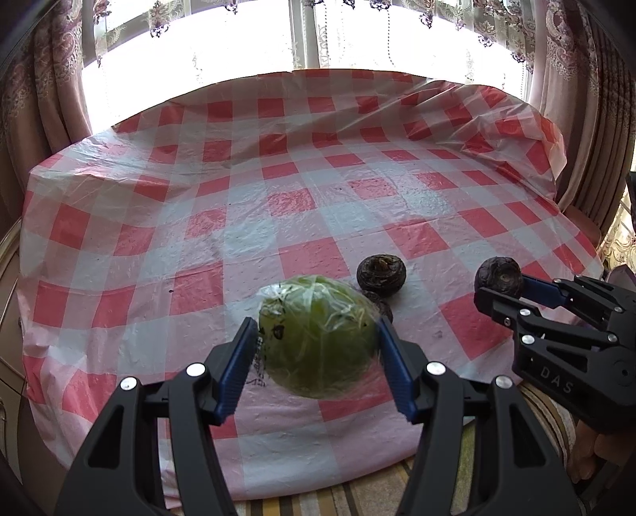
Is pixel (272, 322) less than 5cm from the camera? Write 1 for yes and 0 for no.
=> 0
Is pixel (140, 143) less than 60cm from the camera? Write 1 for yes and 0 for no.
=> 1
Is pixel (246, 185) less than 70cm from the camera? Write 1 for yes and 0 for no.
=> 1
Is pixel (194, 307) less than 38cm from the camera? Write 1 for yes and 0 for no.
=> 1
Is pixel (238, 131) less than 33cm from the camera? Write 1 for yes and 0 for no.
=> 0
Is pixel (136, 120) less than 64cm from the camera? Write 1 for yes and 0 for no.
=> 1
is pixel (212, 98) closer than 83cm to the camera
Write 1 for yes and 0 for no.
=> 1
